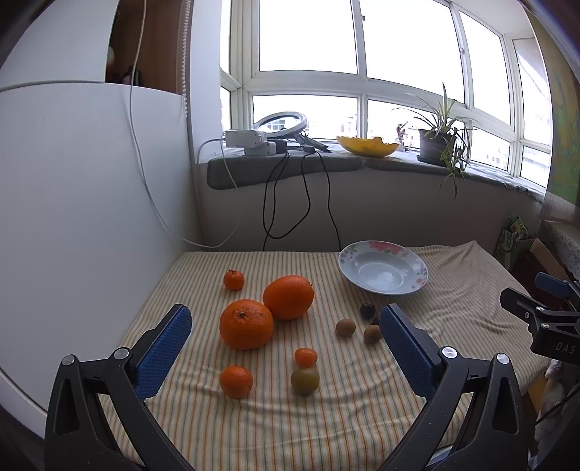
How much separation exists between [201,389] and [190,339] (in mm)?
88

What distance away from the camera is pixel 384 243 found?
46.1 centimetres

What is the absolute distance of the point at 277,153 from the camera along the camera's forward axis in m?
0.599

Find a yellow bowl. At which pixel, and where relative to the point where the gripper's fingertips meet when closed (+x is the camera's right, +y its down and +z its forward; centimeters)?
(366,146), offset (21.9, -29.1, 40.7)

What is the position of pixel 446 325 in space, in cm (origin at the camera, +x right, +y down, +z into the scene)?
(26.3, 13.8, 27.4)

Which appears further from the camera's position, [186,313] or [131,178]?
[131,178]

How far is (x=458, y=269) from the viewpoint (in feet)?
1.322

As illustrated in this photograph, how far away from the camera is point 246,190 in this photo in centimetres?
58.7

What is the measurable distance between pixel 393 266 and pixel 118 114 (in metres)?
0.593

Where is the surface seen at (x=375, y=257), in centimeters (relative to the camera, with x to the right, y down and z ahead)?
(19.2, 3.6, 44.7)

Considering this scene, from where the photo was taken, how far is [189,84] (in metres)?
0.453

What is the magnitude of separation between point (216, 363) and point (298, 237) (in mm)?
449

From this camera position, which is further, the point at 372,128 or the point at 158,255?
the point at 372,128

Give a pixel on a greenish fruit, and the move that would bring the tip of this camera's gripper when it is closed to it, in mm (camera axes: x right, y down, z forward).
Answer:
(304,380), offset (21, 116, 77)

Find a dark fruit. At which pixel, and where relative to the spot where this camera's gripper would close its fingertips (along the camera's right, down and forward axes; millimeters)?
(367, 310), offset (126, 73, 185)

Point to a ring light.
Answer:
(281, 123)

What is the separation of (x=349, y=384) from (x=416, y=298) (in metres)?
0.215

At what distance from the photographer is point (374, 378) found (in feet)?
0.723

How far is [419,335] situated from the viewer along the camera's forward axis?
7.1 cm

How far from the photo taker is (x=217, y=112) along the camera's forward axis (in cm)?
69.8

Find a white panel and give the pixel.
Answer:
(73,202)

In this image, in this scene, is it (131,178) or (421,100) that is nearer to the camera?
(131,178)

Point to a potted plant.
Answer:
(437, 139)
